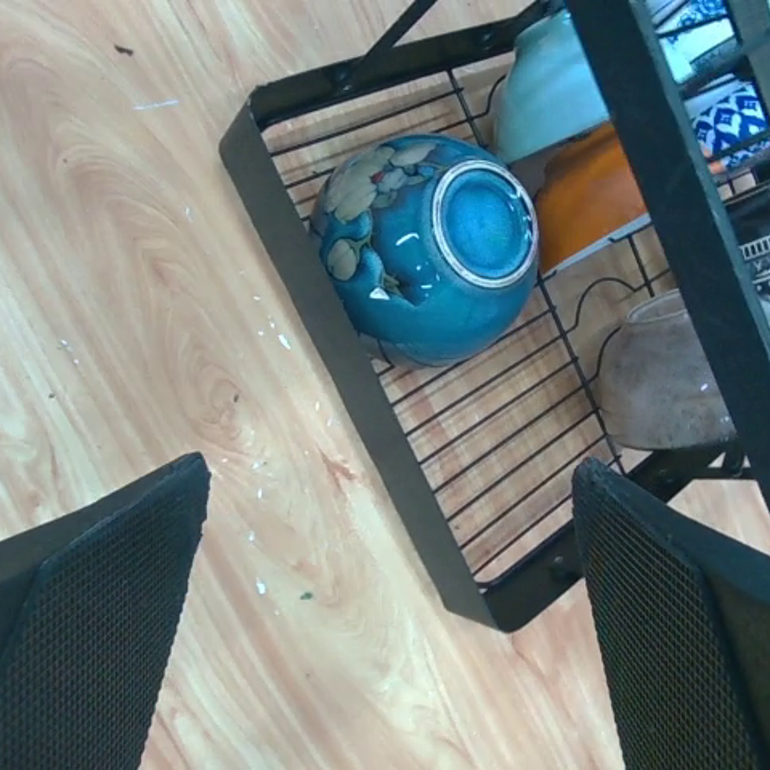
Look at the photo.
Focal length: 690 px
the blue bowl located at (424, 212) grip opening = 102 millimetres
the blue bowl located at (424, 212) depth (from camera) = 305 millimetres
